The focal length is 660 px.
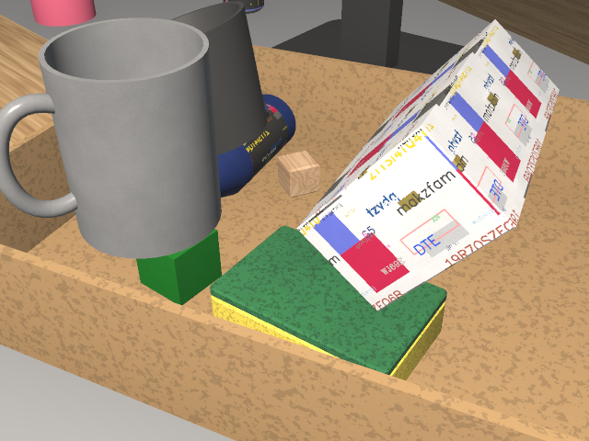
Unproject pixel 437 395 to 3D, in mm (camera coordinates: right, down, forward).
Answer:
(54, 66, 251)

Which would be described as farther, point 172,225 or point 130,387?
point 172,225

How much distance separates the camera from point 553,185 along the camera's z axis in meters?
0.498

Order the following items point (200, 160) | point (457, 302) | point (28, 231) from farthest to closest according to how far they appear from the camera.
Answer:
point (28, 231) → point (457, 302) → point (200, 160)

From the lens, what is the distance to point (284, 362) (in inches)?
10.80

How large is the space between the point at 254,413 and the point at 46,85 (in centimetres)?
19.3

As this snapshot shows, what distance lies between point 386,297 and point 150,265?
14.6cm

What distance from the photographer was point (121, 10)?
86.6cm

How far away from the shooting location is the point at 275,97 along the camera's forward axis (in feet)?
1.744

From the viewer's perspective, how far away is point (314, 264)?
0.380m

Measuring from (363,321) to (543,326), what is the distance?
0.115 metres

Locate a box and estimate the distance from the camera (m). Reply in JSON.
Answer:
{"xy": [438, 172], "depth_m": 0.291}

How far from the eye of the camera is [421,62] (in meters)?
0.688

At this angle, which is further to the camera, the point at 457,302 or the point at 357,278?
the point at 457,302

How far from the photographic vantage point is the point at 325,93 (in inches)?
21.30

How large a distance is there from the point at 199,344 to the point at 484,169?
5.91 inches

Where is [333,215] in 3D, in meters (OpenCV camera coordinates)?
(0.019, -0.002, 0.327)

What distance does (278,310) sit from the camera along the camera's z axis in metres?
0.349

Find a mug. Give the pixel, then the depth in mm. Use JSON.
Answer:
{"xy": [127, 135], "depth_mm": 331}
